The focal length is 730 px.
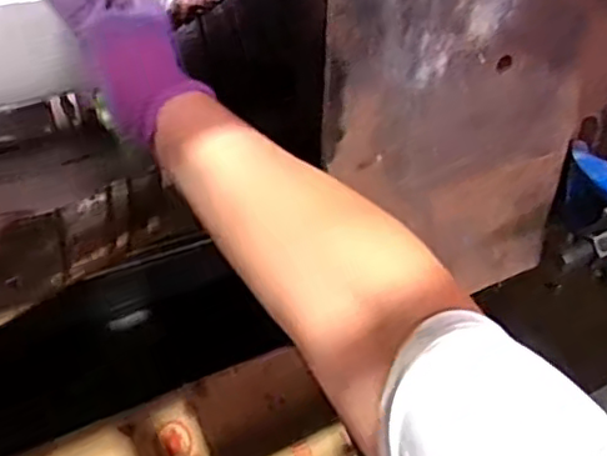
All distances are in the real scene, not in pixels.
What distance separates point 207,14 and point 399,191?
17.27 inches

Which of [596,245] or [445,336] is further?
[596,245]

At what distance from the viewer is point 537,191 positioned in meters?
0.687

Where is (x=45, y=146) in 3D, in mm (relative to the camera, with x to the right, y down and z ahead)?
(-210, -69, 628)

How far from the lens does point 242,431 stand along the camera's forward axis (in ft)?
4.188

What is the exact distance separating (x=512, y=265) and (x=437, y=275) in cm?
35.3

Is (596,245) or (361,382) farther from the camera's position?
(596,245)

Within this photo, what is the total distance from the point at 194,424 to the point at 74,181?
2.545 feet

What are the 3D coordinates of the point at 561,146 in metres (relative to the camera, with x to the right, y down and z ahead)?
(0.246, -0.076, 0.664)

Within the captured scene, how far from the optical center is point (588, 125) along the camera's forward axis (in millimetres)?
674

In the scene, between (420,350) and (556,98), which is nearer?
(420,350)

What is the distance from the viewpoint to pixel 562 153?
67.0cm

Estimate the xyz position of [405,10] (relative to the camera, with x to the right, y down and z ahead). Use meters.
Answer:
(0.069, -0.148, 0.479)

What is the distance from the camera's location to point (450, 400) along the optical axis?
12.41 inches

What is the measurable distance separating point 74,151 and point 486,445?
1.422ft

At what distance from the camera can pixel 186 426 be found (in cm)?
126.8

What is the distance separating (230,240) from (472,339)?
16.9 centimetres

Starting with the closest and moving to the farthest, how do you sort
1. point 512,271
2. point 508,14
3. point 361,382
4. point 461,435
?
1. point 461,435
2. point 361,382
3. point 508,14
4. point 512,271

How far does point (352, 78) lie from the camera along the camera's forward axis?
0.491 meters

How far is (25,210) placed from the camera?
21.51 inches

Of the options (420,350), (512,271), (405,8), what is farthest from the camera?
(512,271)

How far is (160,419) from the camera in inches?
49.86

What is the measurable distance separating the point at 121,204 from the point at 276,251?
0.758ft
